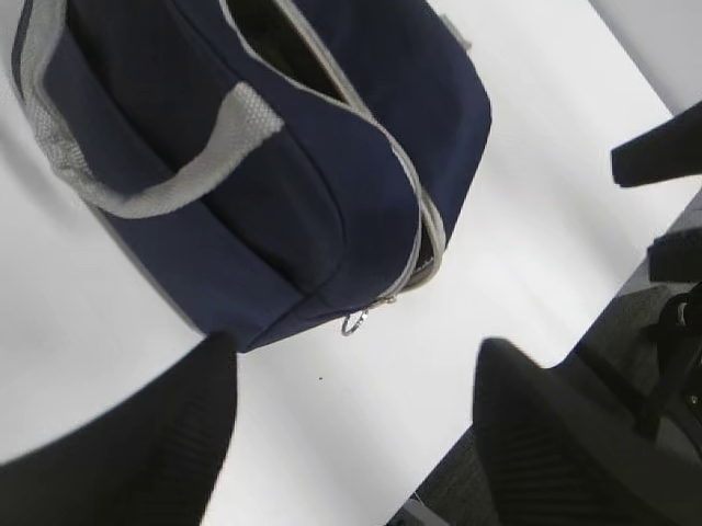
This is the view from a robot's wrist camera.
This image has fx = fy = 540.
Point [396, 425] is how far from point [607, 361], in inches? Just the number. 43.8
Point [111, 251] is how far from point [482, 133], in inches? Just the number. 9.2
Point [331, 292] is how far from point [20, 235], in inches? Just the number. 8.4
is point [642, 31] further away than 9.7 inches from cam
(yes/no) Yes.
Camera-to-point [111, 251] range, in inches? Just the number. 13.0
How much further from the lens than point [331, 292] is point [607, 361], in inches? Just the number. 42.8
Tell me the distance between the camera and point [482, 133]. Measure in inches. Just the number. 8.4
